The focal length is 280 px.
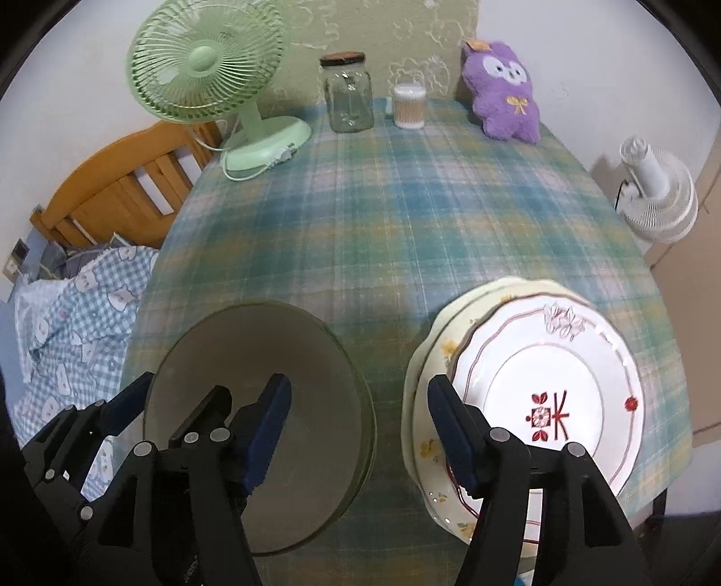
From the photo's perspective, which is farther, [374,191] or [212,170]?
[212,170]

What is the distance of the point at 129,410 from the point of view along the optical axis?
0.115 metres

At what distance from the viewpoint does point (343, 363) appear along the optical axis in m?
0.117

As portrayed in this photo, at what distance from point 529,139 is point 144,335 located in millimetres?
661

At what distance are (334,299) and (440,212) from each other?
158mm

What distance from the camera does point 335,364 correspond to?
11.9 cm

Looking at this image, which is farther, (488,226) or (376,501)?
(488,226)

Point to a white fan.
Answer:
(653,193)

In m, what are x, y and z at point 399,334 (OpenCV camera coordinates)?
(0.034, 0.021, 0.232)

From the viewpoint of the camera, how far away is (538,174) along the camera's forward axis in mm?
323

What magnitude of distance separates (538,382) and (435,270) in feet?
0.457

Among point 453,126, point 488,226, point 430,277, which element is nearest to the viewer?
point 430,277

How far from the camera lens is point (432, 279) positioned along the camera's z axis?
0.253 meters

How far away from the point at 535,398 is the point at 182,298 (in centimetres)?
35.7

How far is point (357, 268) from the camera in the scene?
26.7 cm

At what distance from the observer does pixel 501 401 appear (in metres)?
0.170

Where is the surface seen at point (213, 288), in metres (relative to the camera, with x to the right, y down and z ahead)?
(-0.160, -0.023, 0.275)

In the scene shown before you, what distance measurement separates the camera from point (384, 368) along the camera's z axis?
220mm
